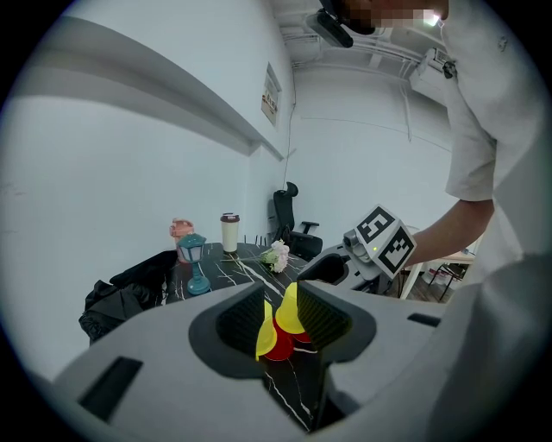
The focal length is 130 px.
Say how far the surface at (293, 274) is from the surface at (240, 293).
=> 455 mm
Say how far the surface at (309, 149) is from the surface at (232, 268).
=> 1697 mm
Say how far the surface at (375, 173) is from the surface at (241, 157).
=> 1674 mm
